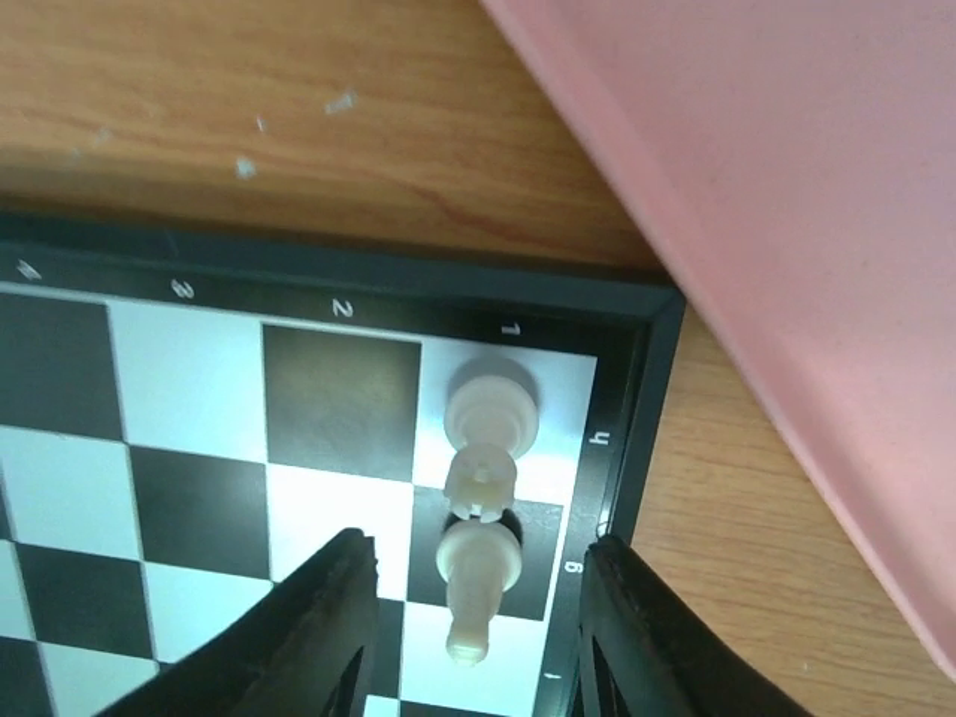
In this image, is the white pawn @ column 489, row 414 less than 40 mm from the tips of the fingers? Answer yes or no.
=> Yes
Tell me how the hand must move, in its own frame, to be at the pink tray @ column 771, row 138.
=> 51 mm right / 62 mm up / 41 mm forward
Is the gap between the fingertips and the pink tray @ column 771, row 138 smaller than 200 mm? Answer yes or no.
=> Yes
